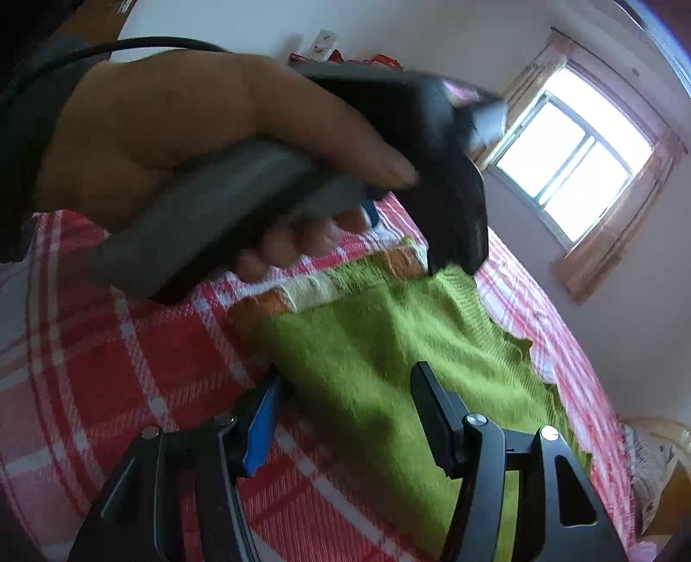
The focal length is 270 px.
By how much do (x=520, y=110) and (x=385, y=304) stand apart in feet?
7.23

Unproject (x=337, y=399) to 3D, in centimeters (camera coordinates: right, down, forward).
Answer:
(-0.4, 4.1, 10.2)

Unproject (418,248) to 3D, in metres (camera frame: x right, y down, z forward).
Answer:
(0.058, -0.041, 0.211)

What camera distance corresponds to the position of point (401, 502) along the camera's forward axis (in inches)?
3.43

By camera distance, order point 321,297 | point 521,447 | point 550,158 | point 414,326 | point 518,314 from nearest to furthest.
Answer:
point 521,447
point 321,297
point 414,326
point 518,314
point 550,158

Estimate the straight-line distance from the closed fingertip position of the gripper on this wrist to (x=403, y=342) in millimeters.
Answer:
31

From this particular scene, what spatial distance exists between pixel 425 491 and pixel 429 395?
4.8 centimetres

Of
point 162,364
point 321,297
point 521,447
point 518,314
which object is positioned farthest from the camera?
point 518,314

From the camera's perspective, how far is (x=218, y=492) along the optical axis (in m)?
0.04

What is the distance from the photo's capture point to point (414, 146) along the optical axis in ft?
0.20

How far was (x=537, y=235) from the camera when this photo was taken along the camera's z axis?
5.127 ft

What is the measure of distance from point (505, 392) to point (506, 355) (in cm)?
7.6

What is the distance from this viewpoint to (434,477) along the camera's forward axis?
0.312 ft

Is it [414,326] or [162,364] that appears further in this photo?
[414,326]

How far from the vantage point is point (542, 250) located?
1558 mm

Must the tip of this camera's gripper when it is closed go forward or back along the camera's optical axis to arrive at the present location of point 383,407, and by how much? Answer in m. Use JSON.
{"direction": "back", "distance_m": 0.020}

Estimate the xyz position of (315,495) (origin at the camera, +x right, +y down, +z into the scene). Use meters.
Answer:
(-0.013, 0.077, 0.083)

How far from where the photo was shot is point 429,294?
0.19 meters

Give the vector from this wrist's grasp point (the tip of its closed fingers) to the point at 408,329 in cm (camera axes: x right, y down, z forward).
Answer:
(3.3, -1.9, 1.7)

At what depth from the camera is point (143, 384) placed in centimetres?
7.3

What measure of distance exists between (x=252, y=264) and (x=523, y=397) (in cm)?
22.7

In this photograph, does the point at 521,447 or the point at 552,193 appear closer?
the point at 521,447

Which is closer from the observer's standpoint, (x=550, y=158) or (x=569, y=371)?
(x=569, y=371)

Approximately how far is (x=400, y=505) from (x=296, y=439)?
0.179 ft

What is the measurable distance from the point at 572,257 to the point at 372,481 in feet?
6.72

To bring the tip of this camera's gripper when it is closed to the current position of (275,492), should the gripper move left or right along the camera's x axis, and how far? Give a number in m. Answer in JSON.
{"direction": "left", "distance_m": 0.028}

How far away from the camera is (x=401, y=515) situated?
0.09 metres
